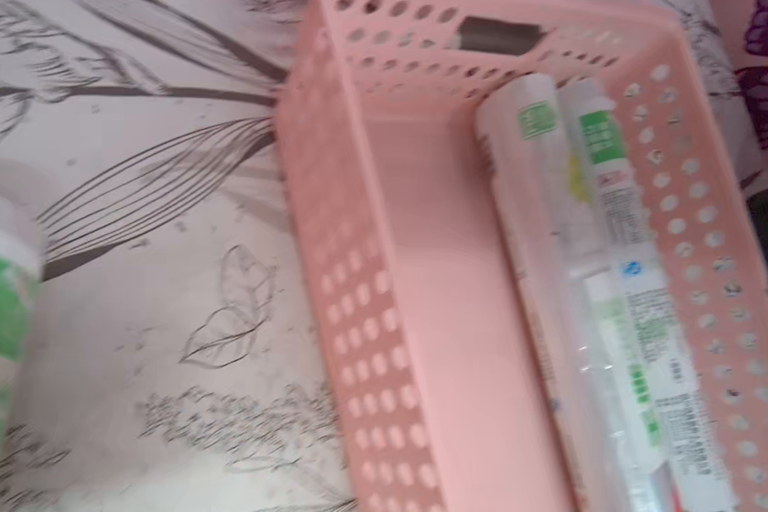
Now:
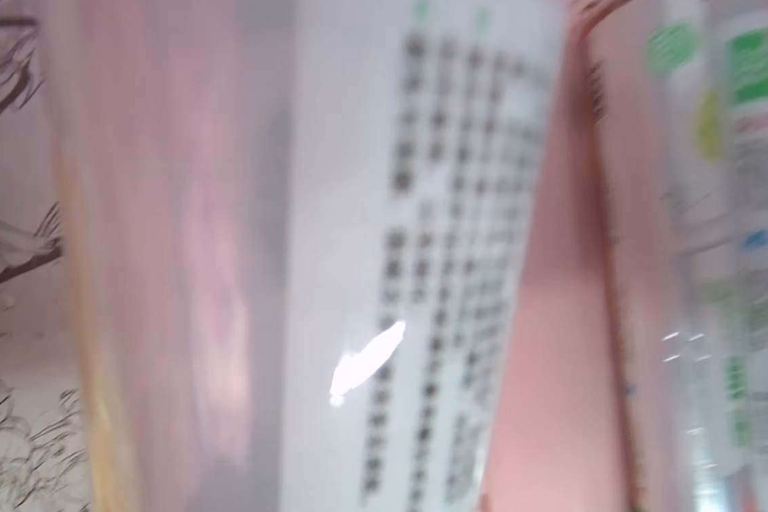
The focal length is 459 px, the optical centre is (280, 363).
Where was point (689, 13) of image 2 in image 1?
[546, 98]
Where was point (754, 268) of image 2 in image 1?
[634, 291]
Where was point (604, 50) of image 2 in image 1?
[487, 125]
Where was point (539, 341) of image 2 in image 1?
[471, 366]
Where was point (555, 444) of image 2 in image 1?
[499, 463]
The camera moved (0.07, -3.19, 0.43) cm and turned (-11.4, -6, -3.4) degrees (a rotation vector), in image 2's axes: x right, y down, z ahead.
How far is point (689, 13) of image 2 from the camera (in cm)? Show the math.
Match in image 1: (546, 98)
Lens distortion: small, but non-square pixels can throw off triangulation
Depth by eye ≈ 21.1 cm
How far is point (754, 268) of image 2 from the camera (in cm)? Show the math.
Match in image 1: (634, 291)
Lens distortion: small
Corrected for the turn = (634, 291) rotated by (11.4, 6, 3.4) degrees = (747, 207)
Parallax in y = 207 - 268 = -61 px
Pixels from centre = 207 - 363 = -156 px
Depth = (focal length * move down - pixels from centre * move ahead) / parallax = (459 * (-3.19) - (-156) * 0.43) / (-61) = (-1464.21 - (-67.08)) / (-61) = -1397.13 / (-61) = 22.9 cm
